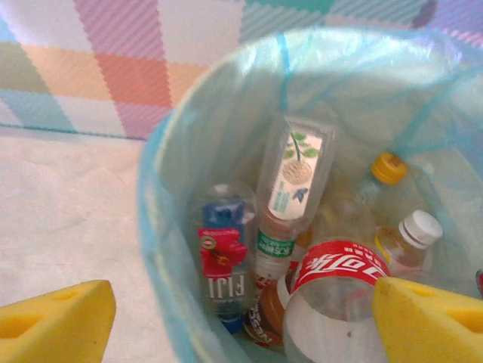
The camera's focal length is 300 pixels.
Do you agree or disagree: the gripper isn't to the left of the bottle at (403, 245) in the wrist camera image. disagree
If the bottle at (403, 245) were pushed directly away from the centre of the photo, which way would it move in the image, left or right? right
